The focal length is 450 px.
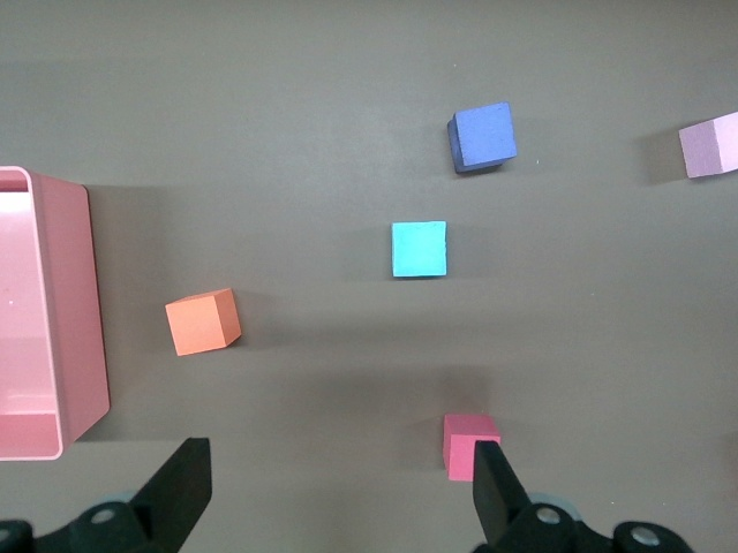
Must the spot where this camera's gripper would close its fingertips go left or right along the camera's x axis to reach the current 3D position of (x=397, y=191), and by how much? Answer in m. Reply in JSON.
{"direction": "right", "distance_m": 0.041}

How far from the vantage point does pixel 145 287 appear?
57.4cm

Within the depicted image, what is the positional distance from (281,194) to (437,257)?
0.688 feet

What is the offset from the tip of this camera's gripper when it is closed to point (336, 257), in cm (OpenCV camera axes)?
(-3.6, -9.2, 39.9)

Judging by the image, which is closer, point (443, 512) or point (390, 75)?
point (390, 75)

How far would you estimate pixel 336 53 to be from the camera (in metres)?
0.534

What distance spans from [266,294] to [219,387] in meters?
0.142

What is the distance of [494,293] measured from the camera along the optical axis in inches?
22.19

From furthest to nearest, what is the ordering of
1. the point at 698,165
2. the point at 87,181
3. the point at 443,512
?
the point at 443,512
the point at 87,181
the point at 698,165

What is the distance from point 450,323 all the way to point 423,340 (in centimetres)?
4.0

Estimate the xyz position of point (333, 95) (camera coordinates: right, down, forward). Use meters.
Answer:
(-0.047, -0.226, 0.540)

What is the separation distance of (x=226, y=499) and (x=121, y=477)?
5.80 inches

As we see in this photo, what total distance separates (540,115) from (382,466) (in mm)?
489

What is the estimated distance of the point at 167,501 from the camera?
0.387ft

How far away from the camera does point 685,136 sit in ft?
1.729

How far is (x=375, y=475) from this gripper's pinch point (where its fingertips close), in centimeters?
47.6

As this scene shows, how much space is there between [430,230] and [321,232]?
14.3cm

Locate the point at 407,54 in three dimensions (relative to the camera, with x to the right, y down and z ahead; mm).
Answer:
(42, -271, 532)

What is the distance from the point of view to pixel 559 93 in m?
0.533

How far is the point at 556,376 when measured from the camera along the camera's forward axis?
0.575 m

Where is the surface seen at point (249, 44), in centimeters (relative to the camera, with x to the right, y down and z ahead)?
(-14.8, -28.6, 53.5)

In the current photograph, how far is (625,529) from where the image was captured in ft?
0.321

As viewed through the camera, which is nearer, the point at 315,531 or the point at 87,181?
the point at 87,181

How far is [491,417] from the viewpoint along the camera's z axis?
58.3 centimetres

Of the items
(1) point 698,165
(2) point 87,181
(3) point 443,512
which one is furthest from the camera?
(3) point 443,512

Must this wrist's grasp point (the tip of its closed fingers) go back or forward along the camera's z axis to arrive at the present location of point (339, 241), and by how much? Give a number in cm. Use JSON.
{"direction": "forward", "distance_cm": 39.6}
